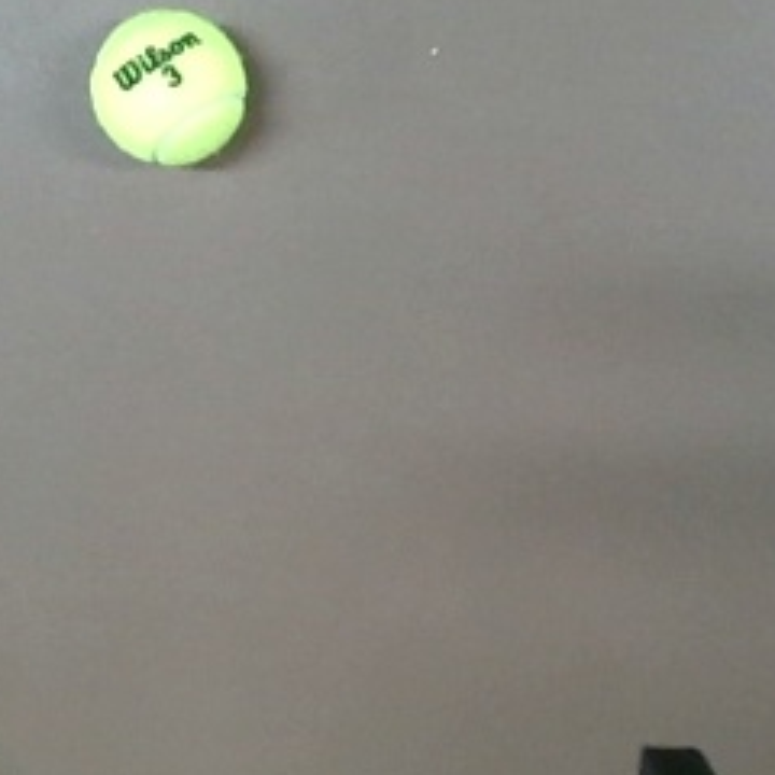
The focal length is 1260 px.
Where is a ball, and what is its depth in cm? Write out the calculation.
Location: (169, 72)
Edges: (92, 88), (247, 88)
Size in the image = 247 − 92 = 155 px
True size ≈ 6.8 cm
Depth = focal length × true size ÷ size in the image = 1260 × 6.8 ÷ 155 = 55.3 cm
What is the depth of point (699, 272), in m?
0.610
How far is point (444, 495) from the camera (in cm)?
63.1
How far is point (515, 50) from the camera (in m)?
0.592
